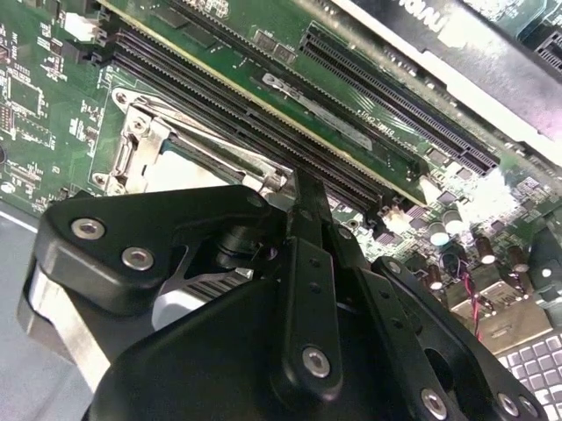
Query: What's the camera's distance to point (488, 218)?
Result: 6.4 inches
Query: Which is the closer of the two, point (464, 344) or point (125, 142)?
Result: point (464, 344)
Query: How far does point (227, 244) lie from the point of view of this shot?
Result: 4.2 inches
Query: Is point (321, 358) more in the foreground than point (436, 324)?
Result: yes
